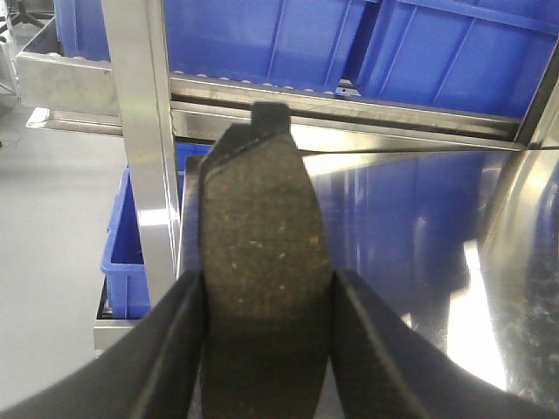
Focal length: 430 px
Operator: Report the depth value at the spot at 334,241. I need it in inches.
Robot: About 18.5 in.
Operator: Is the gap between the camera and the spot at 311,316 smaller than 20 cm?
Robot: Yes.
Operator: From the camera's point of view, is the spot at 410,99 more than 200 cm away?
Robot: No.
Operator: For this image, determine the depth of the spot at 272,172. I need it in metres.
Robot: About 0.113 m.
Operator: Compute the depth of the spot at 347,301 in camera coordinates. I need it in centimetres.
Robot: About 9.9 cm.
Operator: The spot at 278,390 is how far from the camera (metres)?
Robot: About 0.113 m.
